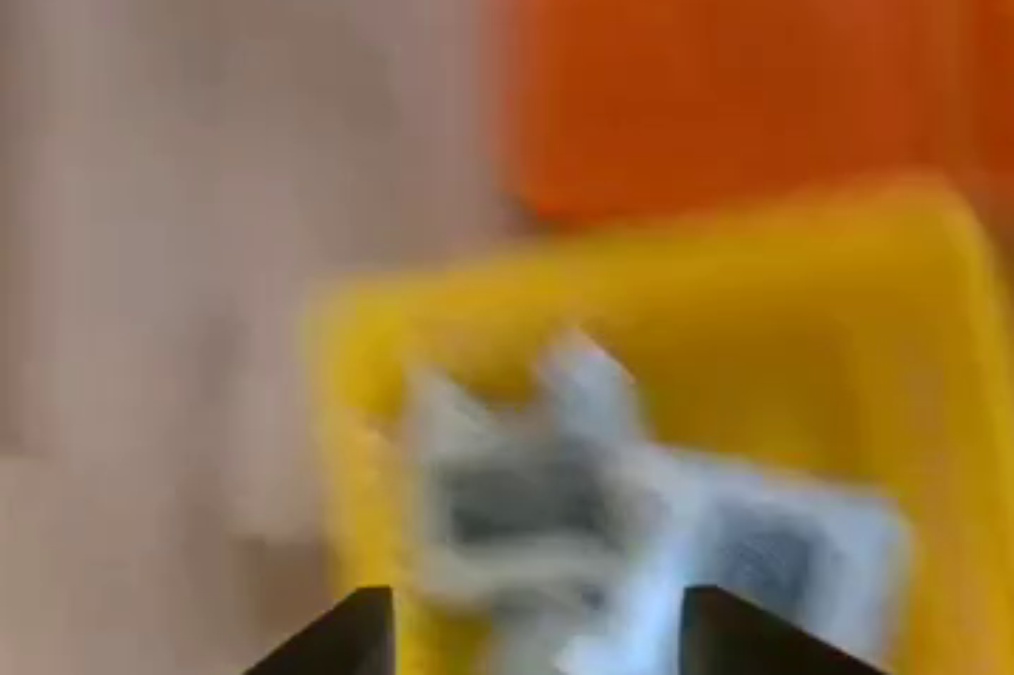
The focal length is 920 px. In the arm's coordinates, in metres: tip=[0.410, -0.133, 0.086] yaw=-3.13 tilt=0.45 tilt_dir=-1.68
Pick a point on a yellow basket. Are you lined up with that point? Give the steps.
Yellow basket: pixel (800, 320)
Where the gripper would land: (495, 588)
Error right in the picture ≈ 0.057 m
Error up in the picture ≈ 0.051 m
Picture right, in the arm's axes = (cos(yaw), sin(yaw)) = (cos(-3.13), sin(-3.13)) = (-1.000, -0.012)
Picture up, in the arm's axes = (-sin(yaw), cos(yaw)) = (0.012, -1.000)
Move = error right * picture right + error up * picture up = 0.057 * (-1.000, -0.012) + 0.051 * (0.012, -1.000) = (-0.056, -0.052) m
Target = tip + move = (0.410, -0.133) + (-0.056, -0.052) = (0.354, -0.185) m
Length of the move = sqrt((-0.056)^2 + (-0.052)^2) = 0.076 m
Lined up (within 0.02 m)? 0.076 >= 0.02, so no
